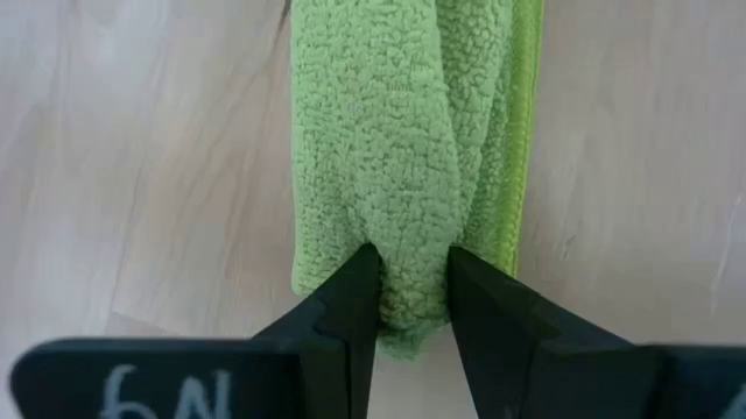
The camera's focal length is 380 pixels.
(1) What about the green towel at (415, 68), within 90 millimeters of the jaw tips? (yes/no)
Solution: Yes
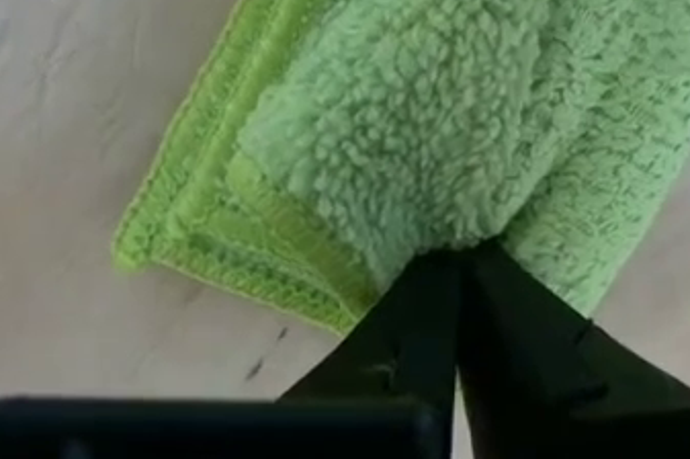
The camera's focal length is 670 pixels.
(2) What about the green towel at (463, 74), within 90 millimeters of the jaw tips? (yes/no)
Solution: Yes
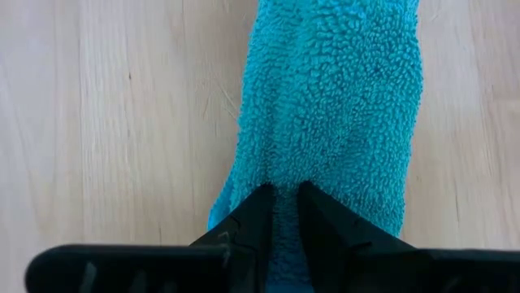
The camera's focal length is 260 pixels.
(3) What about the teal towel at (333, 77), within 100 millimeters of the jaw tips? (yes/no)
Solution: Yes
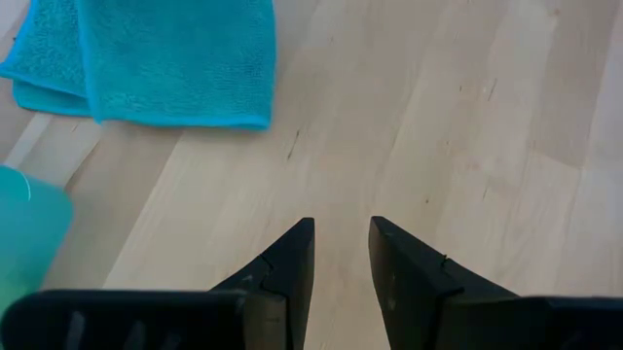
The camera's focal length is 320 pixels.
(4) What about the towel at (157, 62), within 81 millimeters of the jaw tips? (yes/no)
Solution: No
